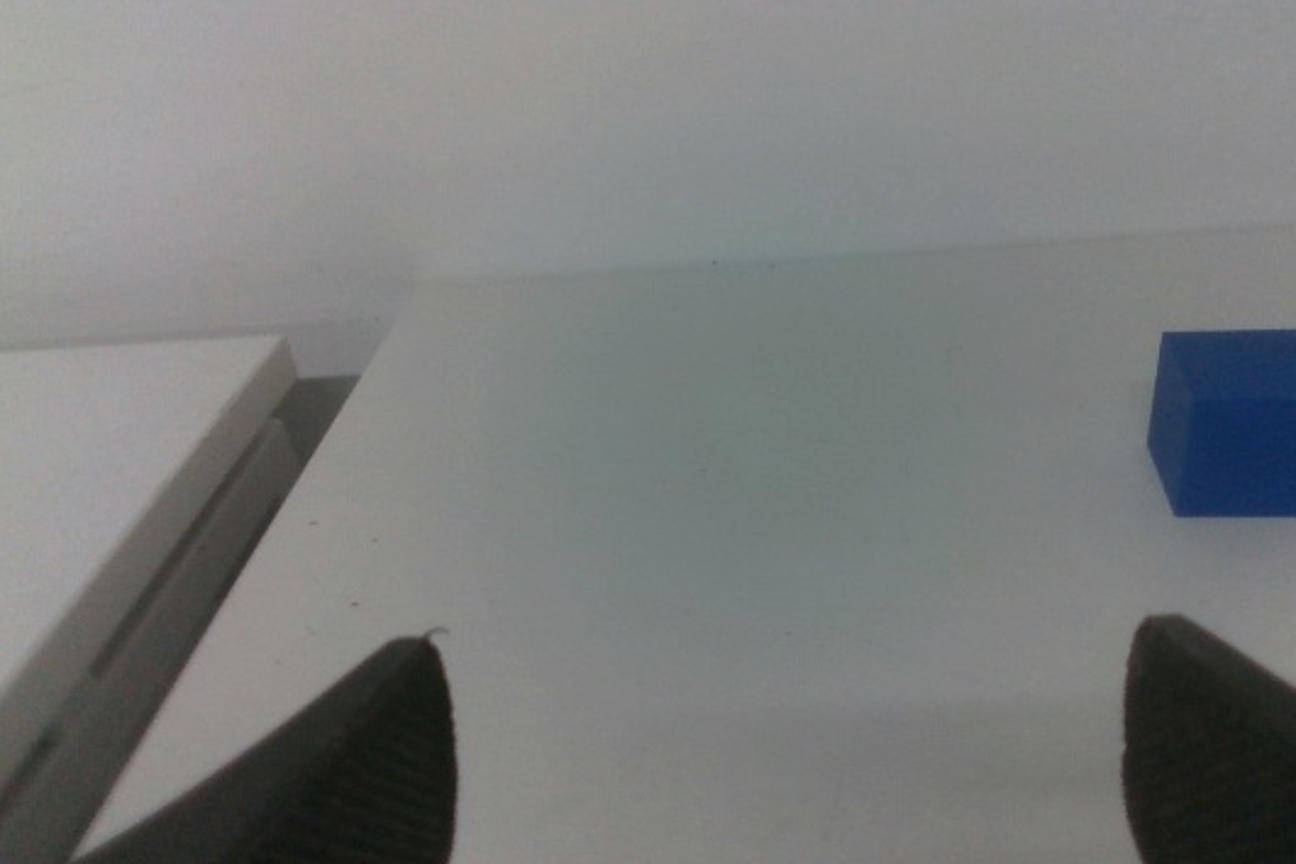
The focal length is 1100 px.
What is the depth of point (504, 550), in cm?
42.8
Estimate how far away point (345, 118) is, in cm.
59.7
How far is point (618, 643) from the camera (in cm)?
37.9
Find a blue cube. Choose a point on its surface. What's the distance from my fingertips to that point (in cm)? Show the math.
Where the fingertips would meet: pixel (798, 695), depth ≈ 11.9 cm
Blue cube: pixel (1241, 421), depth ≈ 38.6 cm
Forward = object depth - fingertip depth = 38.6 - 11.9 = 26.7 cm
Right of the fingertips ≈ 16.2 cm
Down from the fingertips ≈ -3.2 cm
Distance = √(forward² + right² + down²) = √(26.7² + 16.2² + (-3.2)²) = 31.4 cm
